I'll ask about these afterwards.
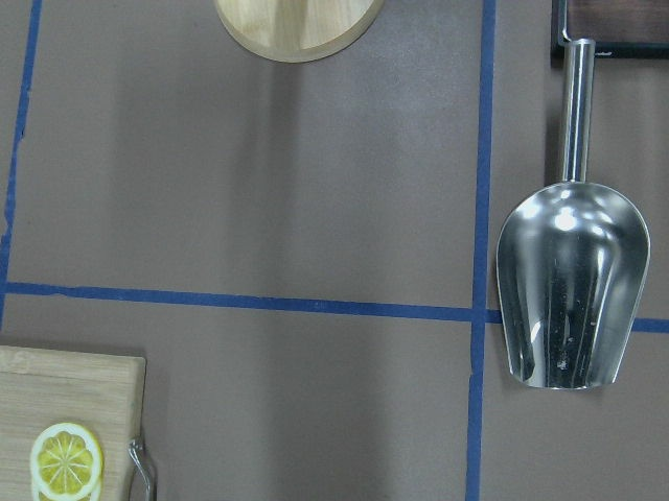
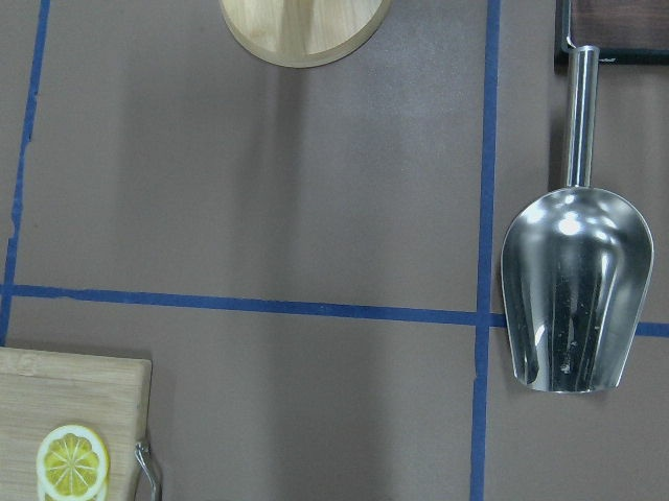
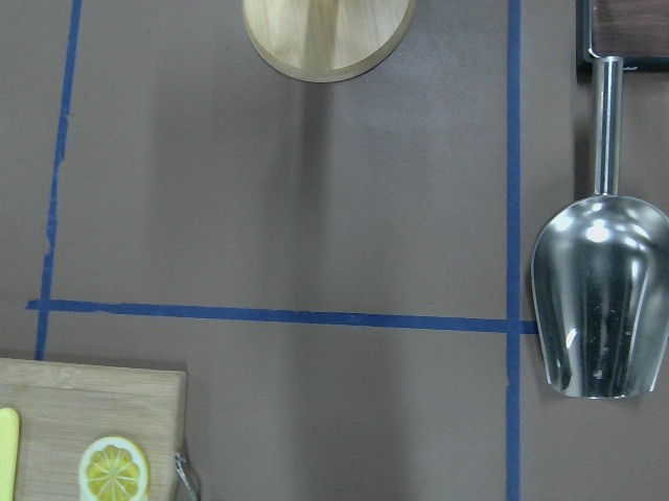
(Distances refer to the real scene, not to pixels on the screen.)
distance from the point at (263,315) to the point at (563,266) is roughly 22.9cm
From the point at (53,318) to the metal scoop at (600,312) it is 43.9cm.
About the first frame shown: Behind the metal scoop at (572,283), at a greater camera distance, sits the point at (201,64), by 9.0cm.
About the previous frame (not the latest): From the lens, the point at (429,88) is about 38.7cm away.
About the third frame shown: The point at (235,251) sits 40.6cm from the camera.
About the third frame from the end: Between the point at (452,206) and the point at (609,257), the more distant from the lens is the point at (452,206).
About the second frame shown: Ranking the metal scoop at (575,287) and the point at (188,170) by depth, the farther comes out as the point at (188,170).
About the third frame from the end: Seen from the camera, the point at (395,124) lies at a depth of 38.4cm.
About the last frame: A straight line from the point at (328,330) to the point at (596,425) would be 21.0cm long.
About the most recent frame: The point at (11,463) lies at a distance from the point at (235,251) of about 25.4cm.
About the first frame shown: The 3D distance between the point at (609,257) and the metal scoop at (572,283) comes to 2.8cm.
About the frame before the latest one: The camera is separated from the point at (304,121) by 39.7cm.
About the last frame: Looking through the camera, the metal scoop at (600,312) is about 32.6cm away.
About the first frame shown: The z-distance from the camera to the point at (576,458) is 34.5cm.
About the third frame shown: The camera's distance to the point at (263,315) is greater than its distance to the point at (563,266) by 6.6cm.
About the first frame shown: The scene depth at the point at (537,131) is 37.0cm.
